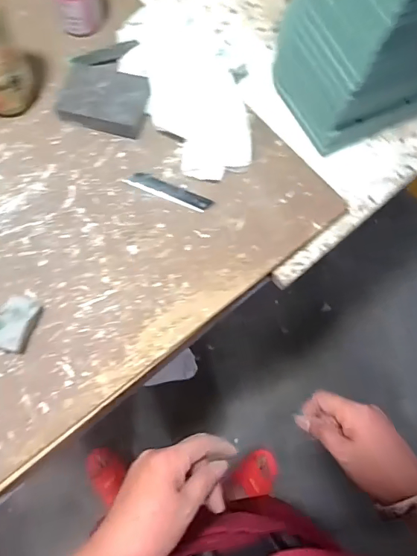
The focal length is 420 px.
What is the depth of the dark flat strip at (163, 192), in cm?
48.8
